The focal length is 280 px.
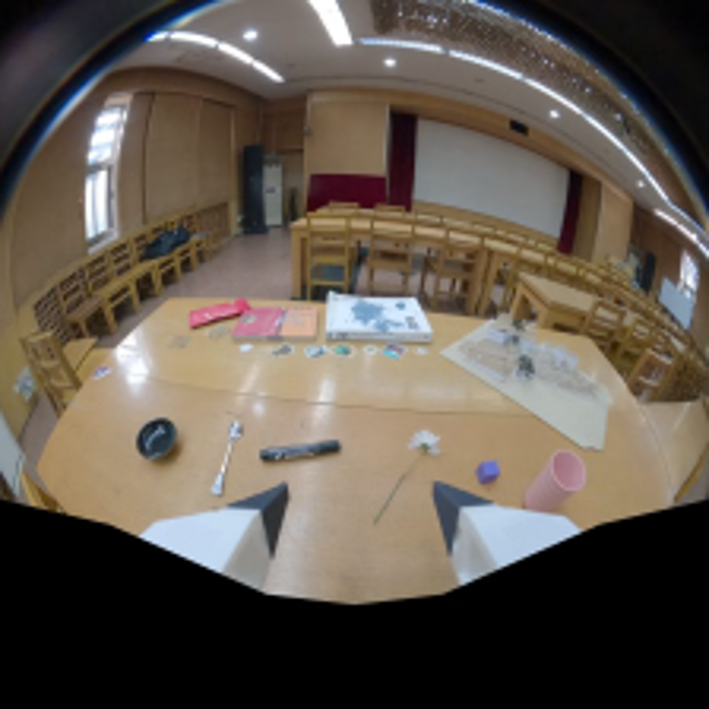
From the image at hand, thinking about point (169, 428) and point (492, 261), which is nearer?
point (169, 428)

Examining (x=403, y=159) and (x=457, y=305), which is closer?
(x=457, y=305)

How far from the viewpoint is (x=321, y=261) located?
2.346m

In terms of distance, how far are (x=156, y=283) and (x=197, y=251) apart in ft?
4.841

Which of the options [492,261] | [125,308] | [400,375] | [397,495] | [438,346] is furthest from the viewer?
[125,308]

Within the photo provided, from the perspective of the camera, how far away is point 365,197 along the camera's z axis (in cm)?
539.0

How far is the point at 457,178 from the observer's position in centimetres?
515.3

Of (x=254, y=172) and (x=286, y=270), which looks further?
(x=254, y=172)

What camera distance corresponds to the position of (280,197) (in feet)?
18.536

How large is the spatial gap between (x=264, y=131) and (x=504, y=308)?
6.725m

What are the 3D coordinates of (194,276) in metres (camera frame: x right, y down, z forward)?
(-2.202, -1.096, 3.241)

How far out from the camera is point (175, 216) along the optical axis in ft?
10.245

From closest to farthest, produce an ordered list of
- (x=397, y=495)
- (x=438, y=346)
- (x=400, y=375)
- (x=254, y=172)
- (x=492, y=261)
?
(x=397, y=495)
(x=400, y=375)
(x=438, y=346)
(x=492, y=261)
(x=254, y=172)

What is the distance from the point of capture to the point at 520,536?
0.207 feet

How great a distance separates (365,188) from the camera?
5259mm

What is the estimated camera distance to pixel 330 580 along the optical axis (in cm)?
27.3

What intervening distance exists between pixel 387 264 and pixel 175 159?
150.31 inches

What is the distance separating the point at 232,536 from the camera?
7.1cm

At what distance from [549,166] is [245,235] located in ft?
25.807

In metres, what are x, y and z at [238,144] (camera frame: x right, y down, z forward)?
(-2.486, -4.575, 4.172)

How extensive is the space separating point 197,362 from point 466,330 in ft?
2.556

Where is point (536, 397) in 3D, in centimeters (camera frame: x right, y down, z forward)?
(45.5, 10.2, 58.0)

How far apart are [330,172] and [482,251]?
180.59 inches
